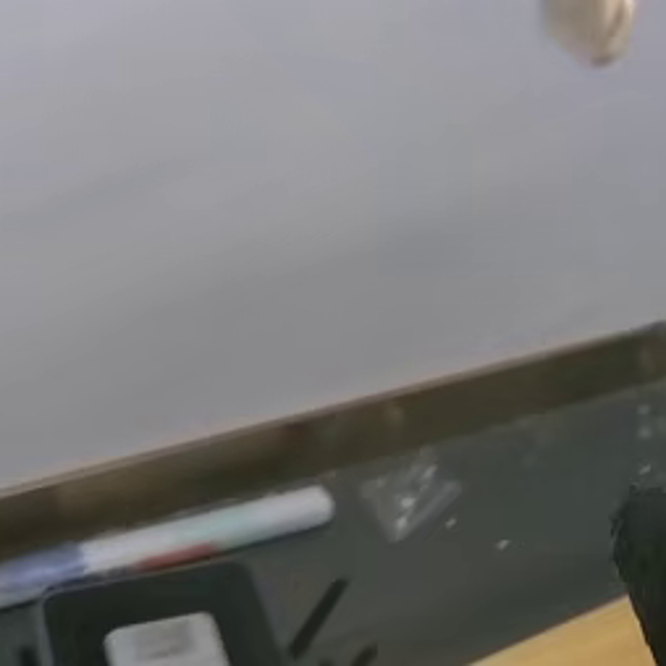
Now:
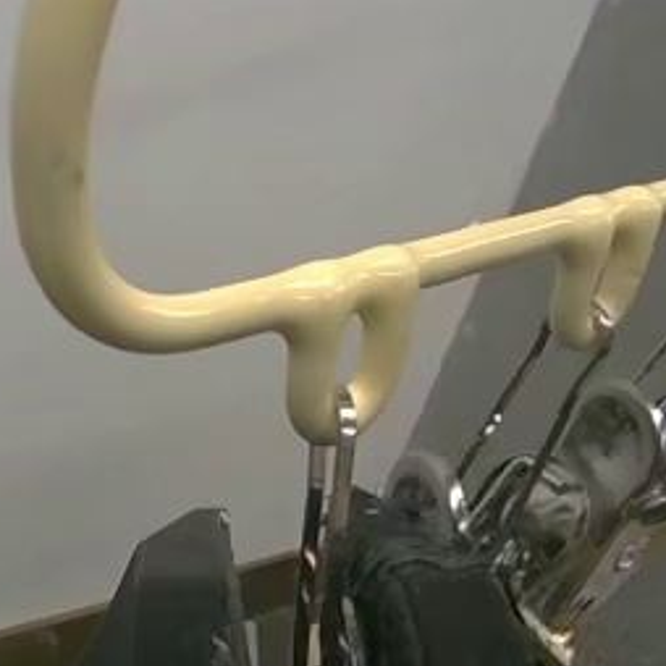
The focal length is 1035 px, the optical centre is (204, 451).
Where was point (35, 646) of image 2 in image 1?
[381, 417]
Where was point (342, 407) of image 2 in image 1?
moved
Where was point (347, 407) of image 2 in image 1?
moved
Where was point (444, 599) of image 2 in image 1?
on the gripper
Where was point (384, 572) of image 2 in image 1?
on the gripper
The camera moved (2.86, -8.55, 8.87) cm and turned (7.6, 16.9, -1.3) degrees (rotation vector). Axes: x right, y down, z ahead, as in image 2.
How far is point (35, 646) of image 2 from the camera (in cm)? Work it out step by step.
In image 1: (381, 417)
Lens distortion: small
Without the rotation = (381, 417) rotated by (-7.6, -16.9, 1.3) degrees = (72, 556)
Disparity in y = 556 - 646 = -90 px
Pixels from centre = 556 - 451 = 105 px
Depth = (focal length × move down - pixels from centre × move ahead) / disparity = (1035 × (-8.55) - 105 × 8.87) / (-90) = (-8849.25 - 931.35) / (-90) = -9780.6 / (-90) = 108.7 cm
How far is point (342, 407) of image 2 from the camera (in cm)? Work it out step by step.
In image 1: it moved, so can't triangulate
Depth ≈ 9.0 cm
